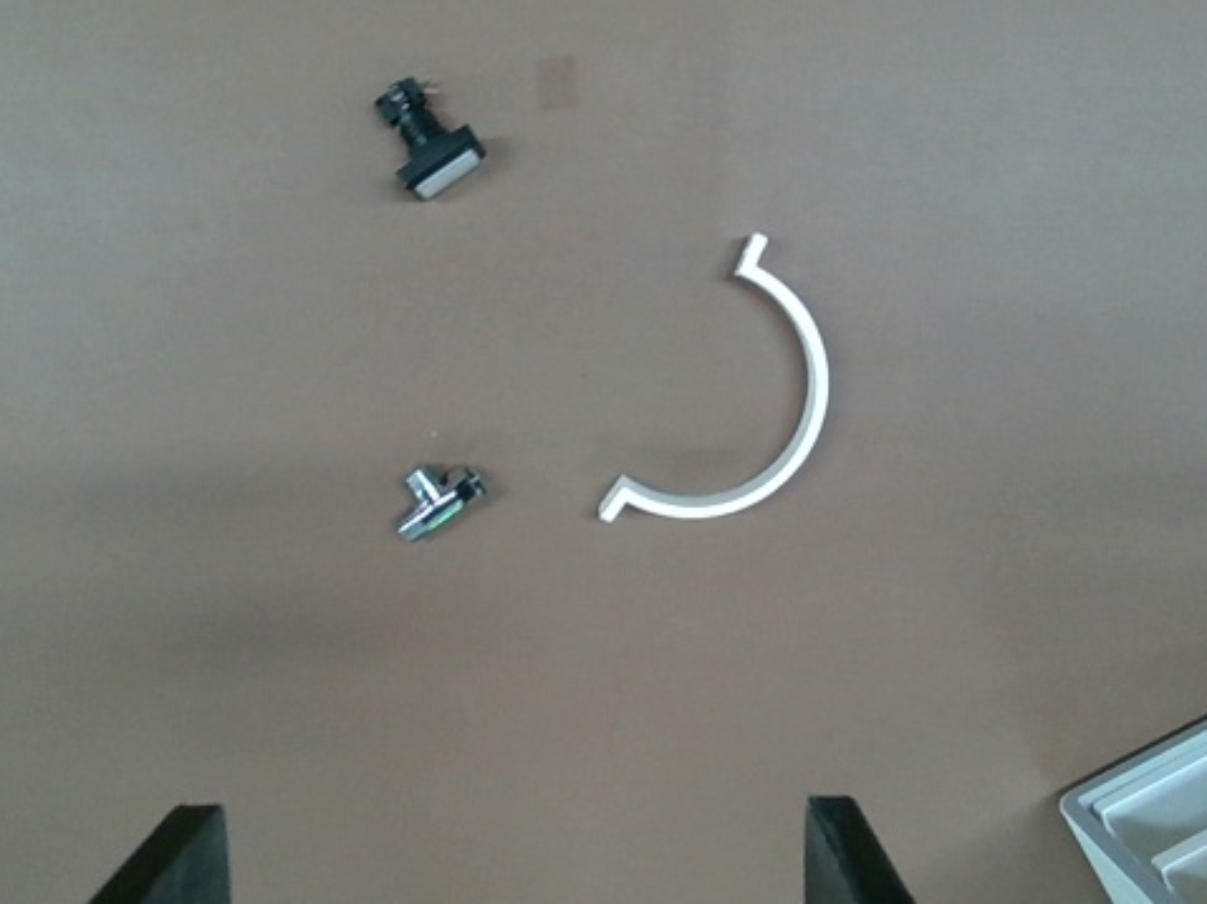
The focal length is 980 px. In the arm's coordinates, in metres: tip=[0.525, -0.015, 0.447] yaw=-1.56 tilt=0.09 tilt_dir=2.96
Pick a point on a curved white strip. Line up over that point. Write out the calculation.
Curved white strip: pixel (630, 491)
Going straight down, the gripper lands at: (580, 422)
Gap right in the image ~ 0.030 m
Gap up in the image ~ -0.040 m
Image right, in the arm's axes = (cos(yaw), sin(yaw)) = (cos(-1.56), sin(-1.56)) = (0.011, -1.000)
Image up, in the arm's axes = (-sin(yaw), cos(yaw)) = (1.000, 0.011)
Move = gap right * image right + gap up * image up = 0.030 * (0.011, -1.000) + (-0.040) * (1.000, 0.011) = (-0.040, -0.030) m
New position = tip + move = (0.525, -0.015) + (-0.040, -0.030) = (0.485, -0.045) m
Length of the move = sqrt((-0.040)**2 + (-0.030)**2) = 0.050 m
Lined up already (within 0.02 m)? 0.050 >= 0.02, so no
